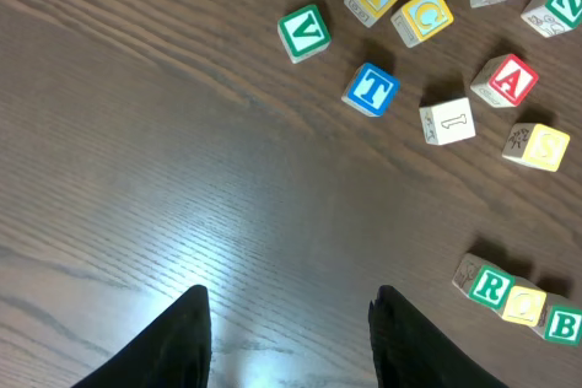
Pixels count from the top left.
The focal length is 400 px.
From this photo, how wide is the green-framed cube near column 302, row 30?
3.3 centimetres
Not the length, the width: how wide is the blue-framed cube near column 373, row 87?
3.3 centimetres
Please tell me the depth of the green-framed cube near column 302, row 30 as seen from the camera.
28.9 centimetres
